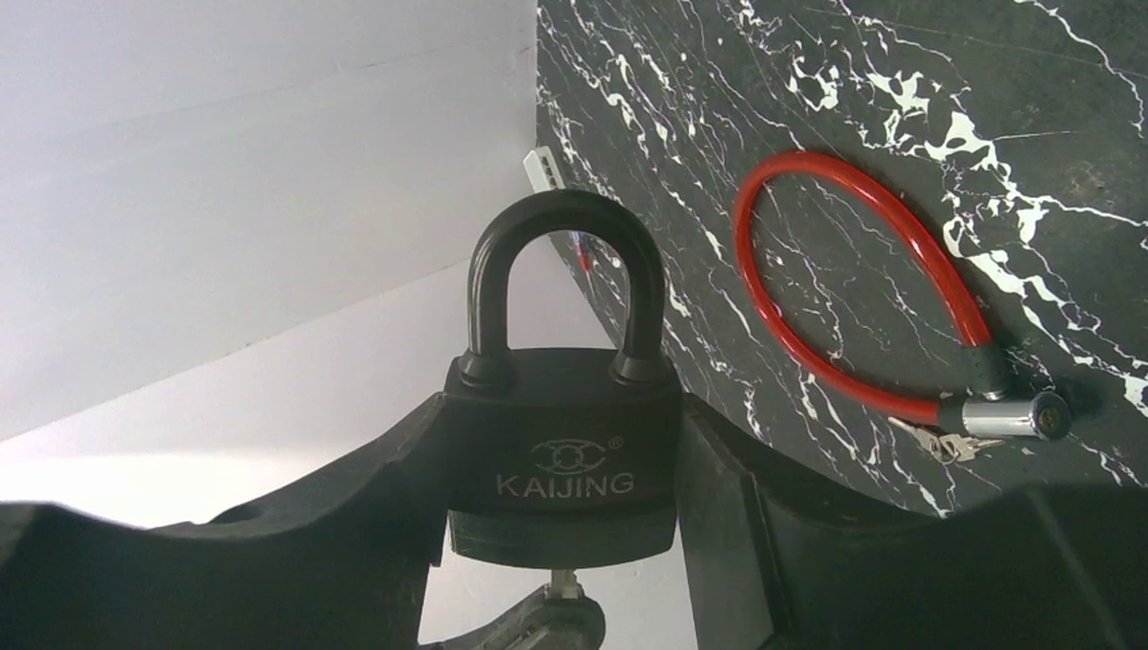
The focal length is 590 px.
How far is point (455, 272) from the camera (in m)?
0.998
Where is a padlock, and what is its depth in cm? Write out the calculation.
Pixel: (563, 413)
Endpoints: (554, 568), (573, 189)
Size in the image = √((573 − 554)² + (568 − 189)²) = 379 px
True size ≈ 8.8 cm
Distance from the camera = focal length × true size ÷ size in the image = 590 × 8.8 ÷ 379 = 13.7 cm
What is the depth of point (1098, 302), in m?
0.253
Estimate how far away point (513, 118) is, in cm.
79.0
